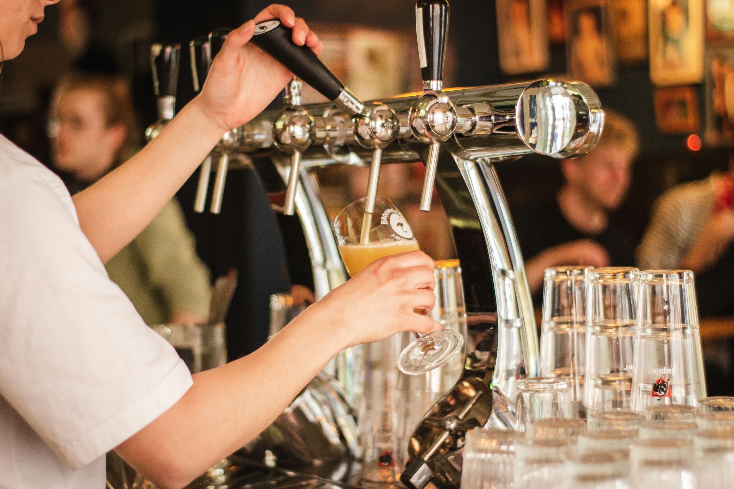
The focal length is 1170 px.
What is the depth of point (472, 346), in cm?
123.8
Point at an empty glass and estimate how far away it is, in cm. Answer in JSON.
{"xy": [564, 328], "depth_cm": 120.6}
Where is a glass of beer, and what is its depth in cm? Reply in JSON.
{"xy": [381, 244], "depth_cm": 121.5}
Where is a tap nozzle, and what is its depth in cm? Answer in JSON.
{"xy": [294, 137], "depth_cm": 126.7}
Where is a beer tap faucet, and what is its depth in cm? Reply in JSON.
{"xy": [324, 82], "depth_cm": 121.8}
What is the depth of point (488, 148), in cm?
119.4
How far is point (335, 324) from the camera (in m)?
1.109
